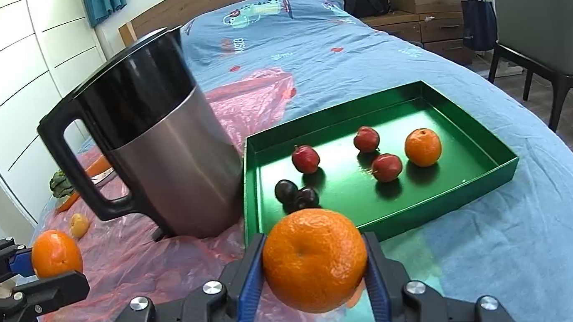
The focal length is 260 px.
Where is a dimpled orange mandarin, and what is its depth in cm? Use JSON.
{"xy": [314, 259], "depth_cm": 9.1}
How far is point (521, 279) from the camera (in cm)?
14.8
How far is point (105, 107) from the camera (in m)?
0.17
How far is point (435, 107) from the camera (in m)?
0.35
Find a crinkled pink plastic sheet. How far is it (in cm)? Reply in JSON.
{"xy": [246, 89], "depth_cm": 58.0}
